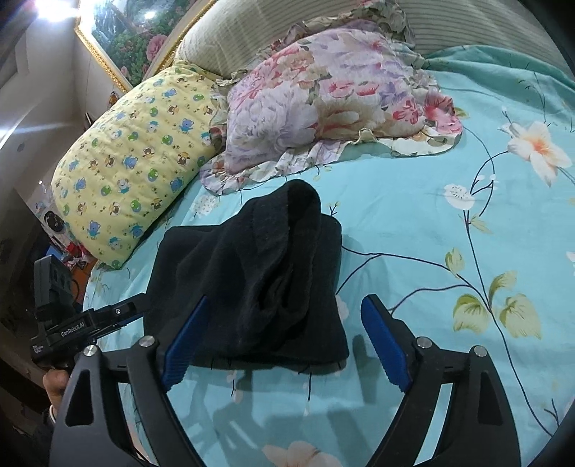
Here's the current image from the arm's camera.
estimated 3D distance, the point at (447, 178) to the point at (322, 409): 9.4 in.
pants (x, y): (259, 280)
